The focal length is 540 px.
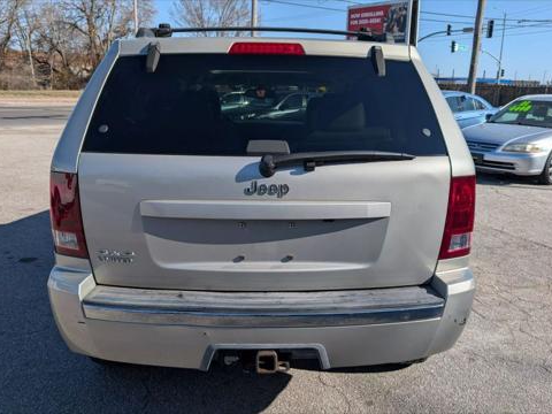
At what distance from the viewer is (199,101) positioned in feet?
8.81

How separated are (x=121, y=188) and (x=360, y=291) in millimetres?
1223

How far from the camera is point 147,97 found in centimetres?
264

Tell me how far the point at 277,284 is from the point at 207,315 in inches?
15.0

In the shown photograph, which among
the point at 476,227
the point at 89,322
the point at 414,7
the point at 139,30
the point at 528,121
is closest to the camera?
the point at 89,322

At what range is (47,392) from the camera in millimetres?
3076

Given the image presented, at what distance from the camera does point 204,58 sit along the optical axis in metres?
2.73

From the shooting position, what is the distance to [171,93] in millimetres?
2668

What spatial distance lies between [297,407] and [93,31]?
5686cm

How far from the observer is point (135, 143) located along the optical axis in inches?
98.7

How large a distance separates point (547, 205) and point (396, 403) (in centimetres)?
643

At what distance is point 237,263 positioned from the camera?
99.7 inches

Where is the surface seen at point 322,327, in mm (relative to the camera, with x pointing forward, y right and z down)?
(2401, 207, 535)

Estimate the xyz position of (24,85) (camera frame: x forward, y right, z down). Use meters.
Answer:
(45.43, -21.30, -10.28)

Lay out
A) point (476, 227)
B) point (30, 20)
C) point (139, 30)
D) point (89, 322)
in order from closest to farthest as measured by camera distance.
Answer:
point (89, 322) → point (139, 30) → point (476, 227) → point (30, 20)

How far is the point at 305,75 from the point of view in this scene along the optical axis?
2814 mm

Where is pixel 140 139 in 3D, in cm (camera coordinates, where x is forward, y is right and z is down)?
(252, -63, -32)

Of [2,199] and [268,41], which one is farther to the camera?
[2,199]

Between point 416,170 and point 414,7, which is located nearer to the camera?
point 416,170

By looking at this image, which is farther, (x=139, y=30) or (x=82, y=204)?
(x=139, y=30)

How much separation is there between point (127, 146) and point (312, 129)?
0.89 meters

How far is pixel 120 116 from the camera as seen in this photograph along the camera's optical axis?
2.59 meters

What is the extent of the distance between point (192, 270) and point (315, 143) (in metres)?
0.84
